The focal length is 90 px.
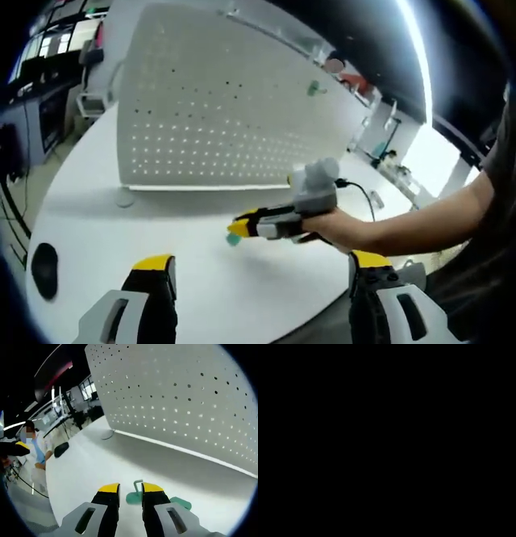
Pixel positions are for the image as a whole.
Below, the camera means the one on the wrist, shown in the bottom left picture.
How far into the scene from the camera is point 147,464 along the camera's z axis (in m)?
0.185

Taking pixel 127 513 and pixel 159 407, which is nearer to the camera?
pixel 127 513

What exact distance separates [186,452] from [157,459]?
0.255ft

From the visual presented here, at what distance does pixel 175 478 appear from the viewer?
142mm

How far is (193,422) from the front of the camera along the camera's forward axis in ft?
0.423

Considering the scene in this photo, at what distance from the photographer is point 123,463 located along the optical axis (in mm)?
201

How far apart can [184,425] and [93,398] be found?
2940mm

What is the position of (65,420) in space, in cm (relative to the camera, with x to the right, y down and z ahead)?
(-50.2, -18.0, 50.1)

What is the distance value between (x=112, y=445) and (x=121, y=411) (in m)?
0.108

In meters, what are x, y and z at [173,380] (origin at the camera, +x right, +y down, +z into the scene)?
(0.075, -0.108, 0.103)

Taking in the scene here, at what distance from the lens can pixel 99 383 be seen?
0.204 meters

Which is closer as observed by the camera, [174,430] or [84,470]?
[174,430]

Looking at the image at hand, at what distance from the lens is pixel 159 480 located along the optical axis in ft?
0.486

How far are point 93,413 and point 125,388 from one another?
2.490 m

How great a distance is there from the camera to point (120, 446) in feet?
0.827

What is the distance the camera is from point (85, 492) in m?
0.153

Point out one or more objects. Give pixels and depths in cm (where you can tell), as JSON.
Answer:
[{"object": "mounting plate", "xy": [181, 396], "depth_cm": 11.4}, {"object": "person", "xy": [34, 448]}, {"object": "green hook assembly", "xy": [134, 496], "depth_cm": 13.3}]

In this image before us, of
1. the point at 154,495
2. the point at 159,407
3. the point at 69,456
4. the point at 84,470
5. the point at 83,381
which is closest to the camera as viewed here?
the point at 154,495
